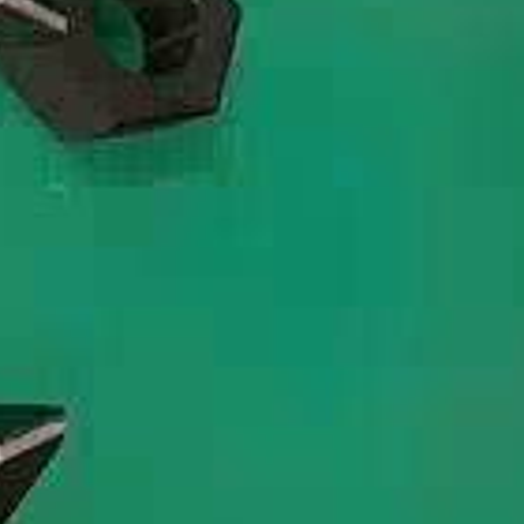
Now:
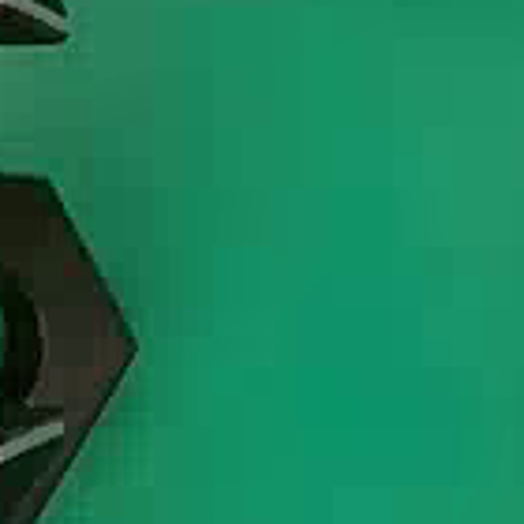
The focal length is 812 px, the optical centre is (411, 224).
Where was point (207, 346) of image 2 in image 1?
[249, 35]
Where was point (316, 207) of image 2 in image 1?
out of view
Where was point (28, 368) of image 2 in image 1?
[182, 28]
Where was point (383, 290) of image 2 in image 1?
out of view
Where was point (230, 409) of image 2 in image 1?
[271, 76]
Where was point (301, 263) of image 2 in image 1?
out of view
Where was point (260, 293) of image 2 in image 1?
out of view
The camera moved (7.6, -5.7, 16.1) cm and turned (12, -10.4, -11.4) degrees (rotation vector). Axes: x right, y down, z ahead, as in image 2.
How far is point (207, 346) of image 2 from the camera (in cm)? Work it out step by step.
Same point in image 1: (249, 35)
Lens distortion: small
With the camera's turn undone = (249, 35) rotated by (-12, 10.4, 11.4) degrees = (423, 197)
Disparity in x = 423 - 207 = 216 px
Pixels from centre = 423 - 411 = 12 px
Depth = (focal length * move right - pixels from centre * move ahead) / disparity = (812 * 7.6 - 12 * 16.1) / 216 = (6171.2 - 193.2) / 216 = 5978 / 216 = 27.7 cm
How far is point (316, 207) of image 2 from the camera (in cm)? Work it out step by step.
Same point in image 1: out of view, so can't triangulate
Depth ~ 30.8 cm
